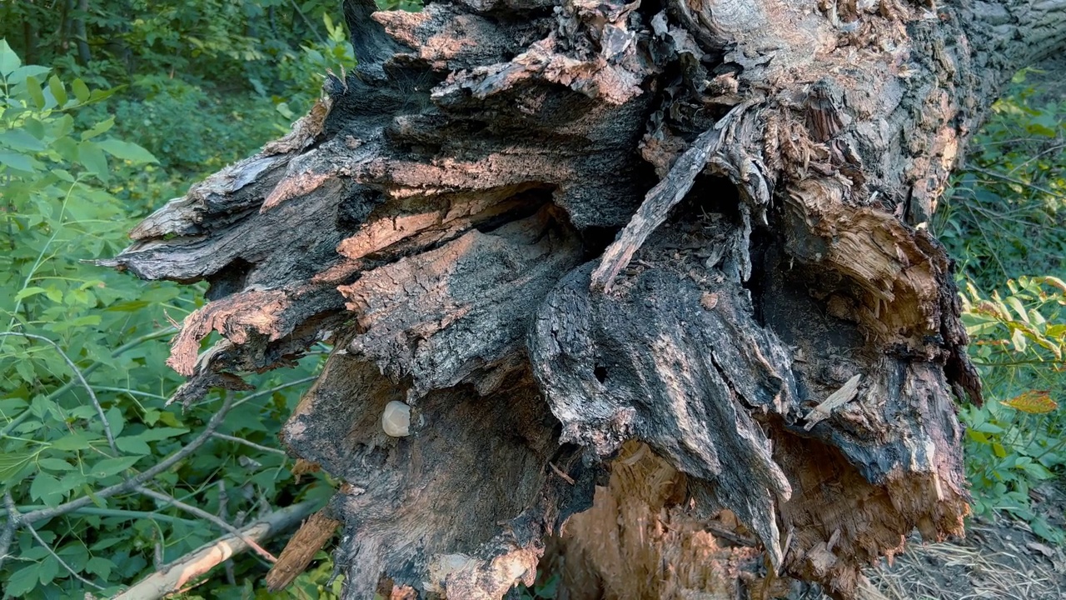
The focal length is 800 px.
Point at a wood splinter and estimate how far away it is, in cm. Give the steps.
Location: (301, 550)
Edges: (270, 589), (327, 509)
Span in pixels = sqrt((327 - 270)^2 + (589 - 509)^2) = 98 px
Actual span: about 9.0 cm
Distance = focal length * actual span / span in pixels = 800 * 9.0 / 98 = 73.5 cm
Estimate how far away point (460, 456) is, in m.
0.674
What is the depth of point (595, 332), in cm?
57.8
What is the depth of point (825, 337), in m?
0.621
